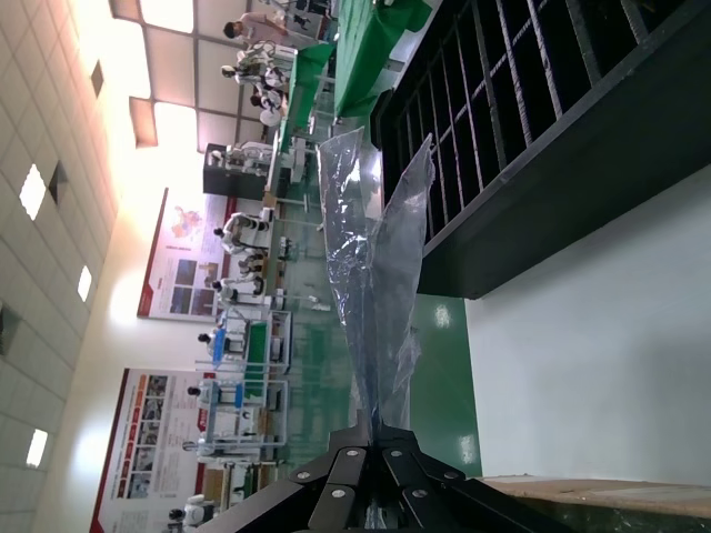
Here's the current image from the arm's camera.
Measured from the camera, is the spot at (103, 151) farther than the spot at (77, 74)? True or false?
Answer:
True.
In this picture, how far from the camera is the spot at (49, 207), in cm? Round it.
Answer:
Approximately 542 centimeters.
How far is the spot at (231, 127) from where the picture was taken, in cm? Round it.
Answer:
Approximately 820 centimeters.
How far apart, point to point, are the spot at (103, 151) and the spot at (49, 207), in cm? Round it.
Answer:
Approximately 177 centimeters.
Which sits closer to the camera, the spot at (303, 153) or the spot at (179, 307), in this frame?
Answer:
The spot at (303, 153).
